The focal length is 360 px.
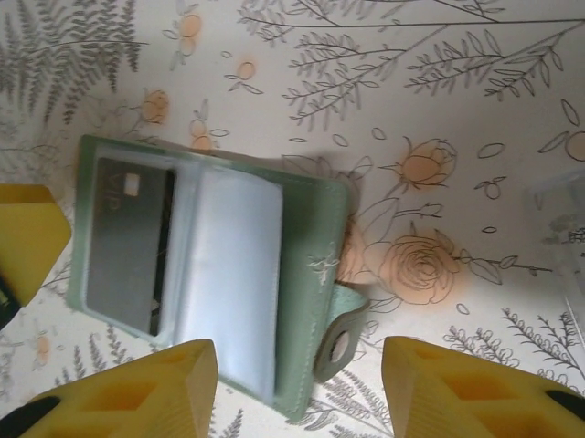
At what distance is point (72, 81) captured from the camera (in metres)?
0.216

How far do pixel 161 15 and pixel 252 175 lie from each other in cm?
10.6

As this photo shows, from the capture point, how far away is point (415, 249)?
0.439 ft

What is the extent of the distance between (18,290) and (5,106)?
0.204 meters

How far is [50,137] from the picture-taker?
22.6 centimetres

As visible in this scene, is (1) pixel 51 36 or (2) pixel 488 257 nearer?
(2) pixel 488 257

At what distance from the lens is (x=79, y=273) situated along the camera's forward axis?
20.3cm

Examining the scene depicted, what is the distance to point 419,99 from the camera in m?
0.131

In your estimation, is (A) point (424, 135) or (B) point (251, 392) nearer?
(A) point (424, 135)

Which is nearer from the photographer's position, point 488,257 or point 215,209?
point 488,257

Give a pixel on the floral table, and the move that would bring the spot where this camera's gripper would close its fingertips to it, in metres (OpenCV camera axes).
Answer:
(440, 92), offset (0.051, -0.081, 0.035)

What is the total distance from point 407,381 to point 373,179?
8.1 centimetres

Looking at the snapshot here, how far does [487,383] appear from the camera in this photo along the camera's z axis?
0.230 feet

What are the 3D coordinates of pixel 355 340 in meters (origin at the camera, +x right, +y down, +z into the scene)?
(0.024, 0.048, 0.140)

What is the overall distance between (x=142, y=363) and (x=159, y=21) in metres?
0.177

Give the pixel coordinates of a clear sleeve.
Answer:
(229, 265)

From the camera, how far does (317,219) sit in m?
0.145

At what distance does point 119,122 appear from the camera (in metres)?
0.199

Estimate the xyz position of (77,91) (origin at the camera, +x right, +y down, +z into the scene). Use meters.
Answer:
(-0.132, -0.077, 0.214)

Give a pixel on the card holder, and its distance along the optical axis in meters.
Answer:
(306, 274), 0.146 meters
